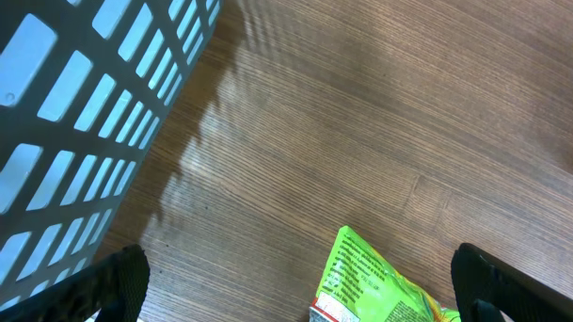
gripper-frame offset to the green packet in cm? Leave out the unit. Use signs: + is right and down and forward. [+5.2, +14.1, +10.4]
